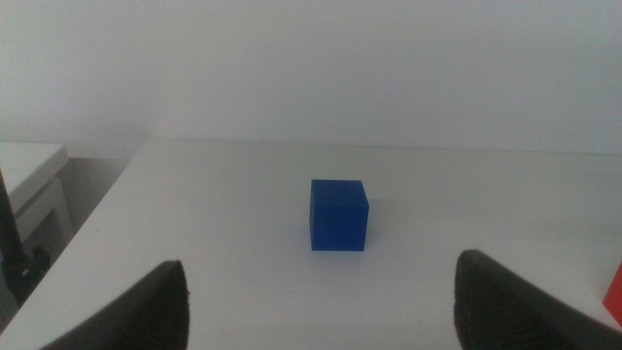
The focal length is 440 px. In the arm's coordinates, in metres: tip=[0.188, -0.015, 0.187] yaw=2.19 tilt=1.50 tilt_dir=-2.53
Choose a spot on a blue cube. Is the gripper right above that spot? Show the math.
Blue cube: pixel (339, 214)
Going straight down, the gripper lands: below the picture
Offset right in the picture ≈ 0.033 m
Offset up in the picture ≈ 0.243 m
Picture right, in the arm's axes = (cos(yaw), sin(yaw)) = (cos(2.19), sin(2.19)) = (-0.580, 0.814)
Picture up, in the arm's axes = (-sin(yaw), cos(yaw)) = (-0.814, -0.580)
Move = offset right × picture right + offset up × picture up = 0.033 × (-0.580, 0.814) + 0.243 × (-0.814, -0.580) = (-0.217, -0.114) m
New position = tip + move = (0.188, -0.015) + (-0.217, -0.114) = (-0.029, -0.129) m
Distance to move = √((-0.217)² + (-0.114)²) = 0.245 m
Lined up (within 0.02 m)? 0.245 ≥ 0.02, so no
